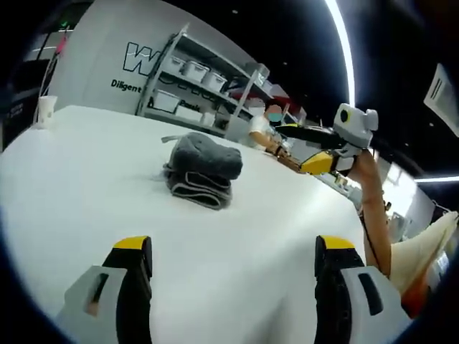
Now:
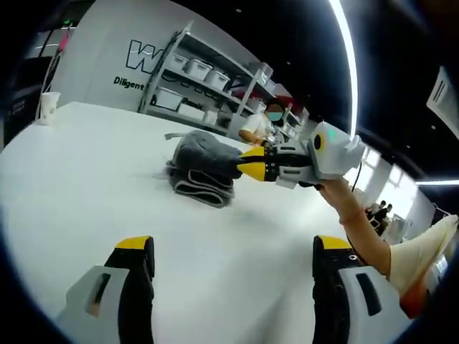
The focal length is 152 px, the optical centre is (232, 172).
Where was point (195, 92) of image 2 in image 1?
[192, 94]
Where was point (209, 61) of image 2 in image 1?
[205, 63]
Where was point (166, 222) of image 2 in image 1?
[164, 224]
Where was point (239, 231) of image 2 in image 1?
[238, 232]
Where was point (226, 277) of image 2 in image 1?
[225, 279]
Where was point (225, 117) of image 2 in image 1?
[223, 118]
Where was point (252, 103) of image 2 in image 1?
[249, 104]
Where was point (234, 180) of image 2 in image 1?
[232, 181]
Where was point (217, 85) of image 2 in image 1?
[214, 87]
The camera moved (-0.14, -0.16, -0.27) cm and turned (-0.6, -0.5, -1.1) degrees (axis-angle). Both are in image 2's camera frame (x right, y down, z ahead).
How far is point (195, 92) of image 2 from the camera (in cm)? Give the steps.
Same point in image 1: (192, 94)
Lens distortion: too large to triangulate
Depth by eye ≈ 246.2 cm
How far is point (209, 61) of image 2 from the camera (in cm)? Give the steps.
Same point in image 1: (205, 63)
Lens distortion: too large to triangulate
Depth by eye ≈ 223.8 cm
